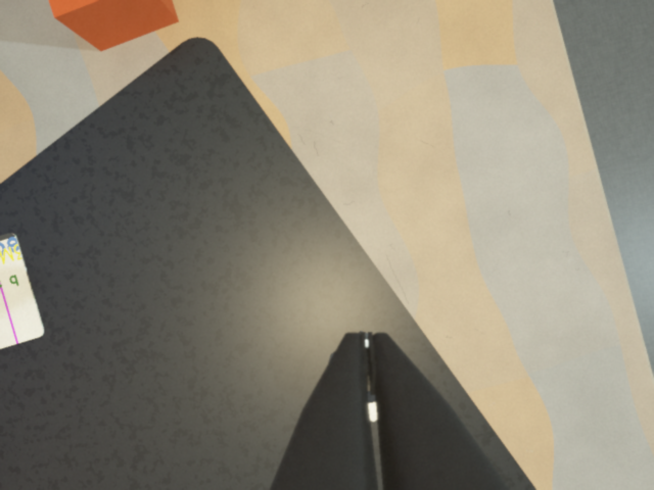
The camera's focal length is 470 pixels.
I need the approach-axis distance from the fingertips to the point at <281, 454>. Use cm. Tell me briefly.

About 4.9 cm.

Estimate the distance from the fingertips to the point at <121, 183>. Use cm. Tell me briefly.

About 16.0 cm straight-line.

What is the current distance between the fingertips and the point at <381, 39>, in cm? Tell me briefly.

About 15.3 cm from the point at <381, 39>.

